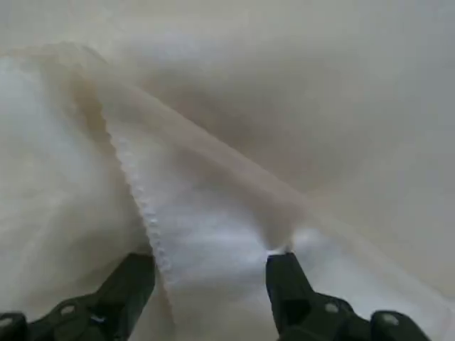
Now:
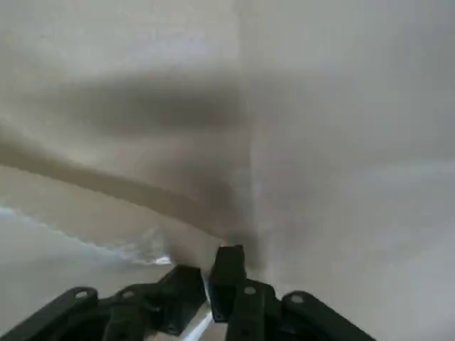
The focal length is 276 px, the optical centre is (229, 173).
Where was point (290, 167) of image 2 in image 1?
out of view
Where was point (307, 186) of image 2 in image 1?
out of view
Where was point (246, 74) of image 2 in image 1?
out of view
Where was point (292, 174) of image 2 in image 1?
out of view
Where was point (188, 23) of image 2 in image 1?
out of view
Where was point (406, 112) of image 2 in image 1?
out of view
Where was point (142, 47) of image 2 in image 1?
out of view
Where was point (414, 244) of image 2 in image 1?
out of view
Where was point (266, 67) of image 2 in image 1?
out of view
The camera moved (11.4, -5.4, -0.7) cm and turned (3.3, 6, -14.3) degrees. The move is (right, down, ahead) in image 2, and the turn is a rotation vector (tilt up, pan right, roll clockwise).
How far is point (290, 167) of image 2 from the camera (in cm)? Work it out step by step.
In image 1: out of view, so can't triangulate
Depth ≈ 16.9 cm
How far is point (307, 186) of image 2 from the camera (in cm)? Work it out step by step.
In image 1: out of view, so can't triangulate
Depth ≈ 17.5 cm
